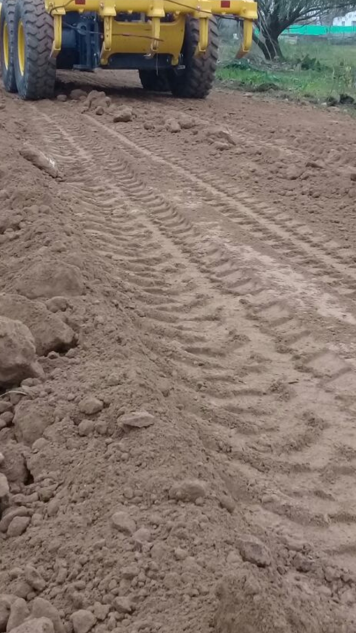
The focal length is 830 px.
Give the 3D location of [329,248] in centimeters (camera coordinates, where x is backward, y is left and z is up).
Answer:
(-536, -97, 43)

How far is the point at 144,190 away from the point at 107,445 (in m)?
4.10

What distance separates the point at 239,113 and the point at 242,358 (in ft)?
24.6

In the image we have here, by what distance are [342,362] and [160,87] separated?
9932 millimetres

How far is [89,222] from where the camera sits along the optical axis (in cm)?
585

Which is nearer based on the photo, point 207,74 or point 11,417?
point 11,417

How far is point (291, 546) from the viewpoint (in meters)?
2.62

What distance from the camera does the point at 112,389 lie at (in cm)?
318

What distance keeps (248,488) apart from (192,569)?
665 mm

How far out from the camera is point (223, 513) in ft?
8.50

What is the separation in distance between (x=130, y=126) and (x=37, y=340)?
21.0 feet

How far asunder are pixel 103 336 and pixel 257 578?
172 centimetres

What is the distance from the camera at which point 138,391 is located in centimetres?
316

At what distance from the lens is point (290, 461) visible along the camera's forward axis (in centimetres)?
312

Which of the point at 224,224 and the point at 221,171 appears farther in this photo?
the point at 221,171

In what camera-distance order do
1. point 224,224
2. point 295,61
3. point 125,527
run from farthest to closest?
point 295,61 > point 224,224 > point 125,527

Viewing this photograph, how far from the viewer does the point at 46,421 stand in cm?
307

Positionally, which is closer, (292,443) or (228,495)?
(228,495)

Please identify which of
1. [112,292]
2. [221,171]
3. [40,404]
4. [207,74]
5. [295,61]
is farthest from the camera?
[295,61]

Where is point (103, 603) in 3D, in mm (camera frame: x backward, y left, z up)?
(-2232, 198, -761)

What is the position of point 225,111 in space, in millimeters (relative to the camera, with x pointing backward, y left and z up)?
(-11005, -635, 2721)

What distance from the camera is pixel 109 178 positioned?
23.5ft

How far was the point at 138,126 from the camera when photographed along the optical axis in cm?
950
